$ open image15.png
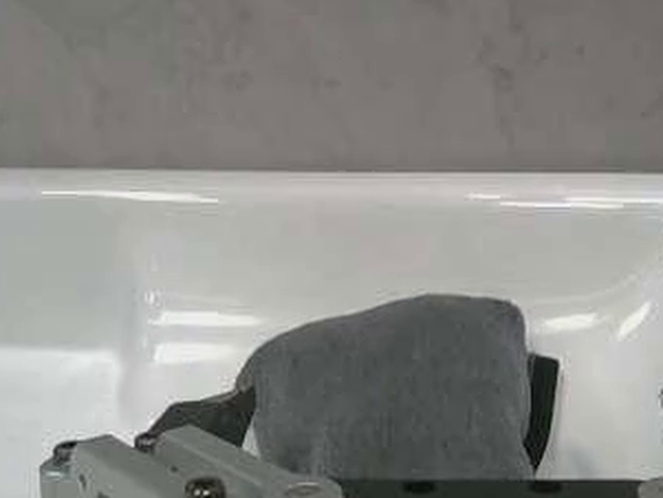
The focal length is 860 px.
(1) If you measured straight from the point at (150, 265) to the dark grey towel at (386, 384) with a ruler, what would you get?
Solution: approximately 11.9 cm
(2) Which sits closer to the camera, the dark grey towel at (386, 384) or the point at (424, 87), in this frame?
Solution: the dark grey towel at (386, 384)
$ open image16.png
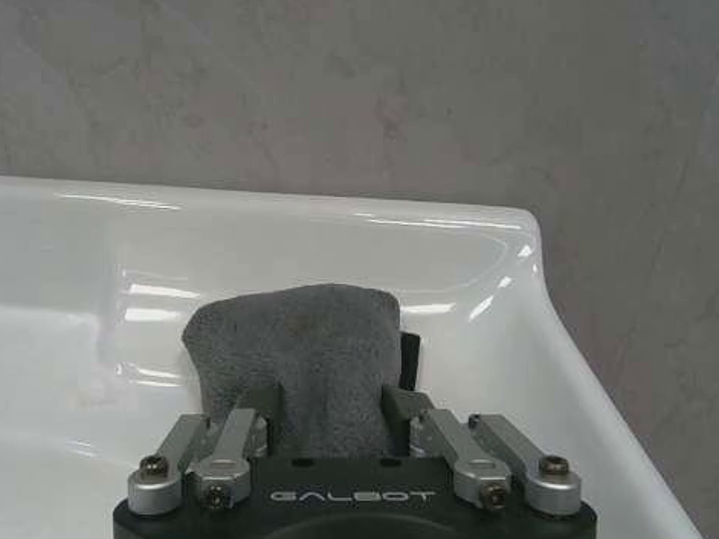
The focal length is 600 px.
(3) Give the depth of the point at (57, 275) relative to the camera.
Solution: approximately 29.6 cm
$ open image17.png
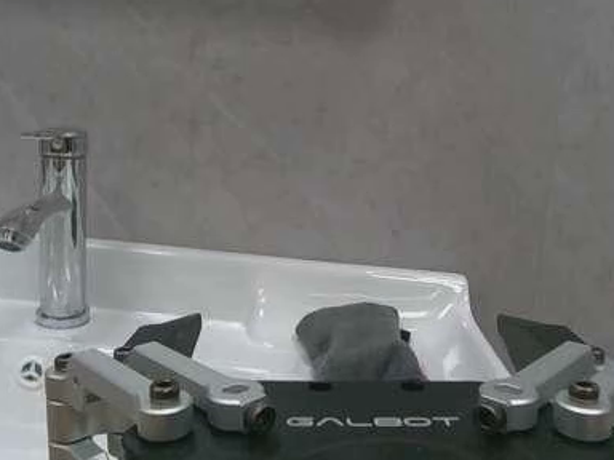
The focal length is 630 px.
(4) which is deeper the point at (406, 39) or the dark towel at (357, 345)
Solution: the point at (406, 39)
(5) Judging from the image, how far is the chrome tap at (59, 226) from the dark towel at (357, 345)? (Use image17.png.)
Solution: approximately 29.0 cm
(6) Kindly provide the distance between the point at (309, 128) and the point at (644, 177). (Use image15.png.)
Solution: approximately 12.9 cm
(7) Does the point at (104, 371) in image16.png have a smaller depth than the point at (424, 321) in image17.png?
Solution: yes
